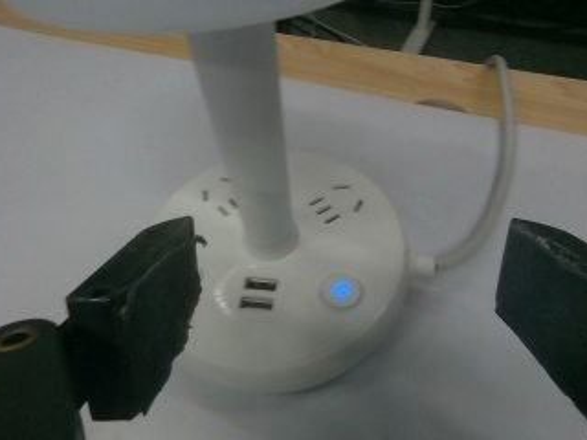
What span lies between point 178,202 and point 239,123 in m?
0.09

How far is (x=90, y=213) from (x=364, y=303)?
167mm

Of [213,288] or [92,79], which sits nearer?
[213,288]

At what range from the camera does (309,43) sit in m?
0.37

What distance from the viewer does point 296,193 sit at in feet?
0.62

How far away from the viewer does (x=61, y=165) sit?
25.8 cm

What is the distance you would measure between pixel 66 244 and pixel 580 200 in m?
0.28

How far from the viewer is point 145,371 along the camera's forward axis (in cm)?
7.3

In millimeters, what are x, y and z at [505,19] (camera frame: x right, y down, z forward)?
(908, -861, 1663)

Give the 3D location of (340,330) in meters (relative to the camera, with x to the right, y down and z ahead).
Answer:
(0.017, 0.041, 0.147)

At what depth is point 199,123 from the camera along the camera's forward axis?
275 millimetres

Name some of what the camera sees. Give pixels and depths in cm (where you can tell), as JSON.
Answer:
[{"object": "lit blue button", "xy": [342, 292], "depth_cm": 15.5}, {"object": "white cord", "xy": [505, 165]}]

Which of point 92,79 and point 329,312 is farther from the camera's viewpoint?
point 92,79

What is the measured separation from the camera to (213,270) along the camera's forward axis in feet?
0.55

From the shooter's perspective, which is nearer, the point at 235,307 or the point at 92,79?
the point at 235,307

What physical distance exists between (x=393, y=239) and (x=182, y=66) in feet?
0.78

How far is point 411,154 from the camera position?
24.4 cm

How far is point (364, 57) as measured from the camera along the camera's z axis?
1.153 ft
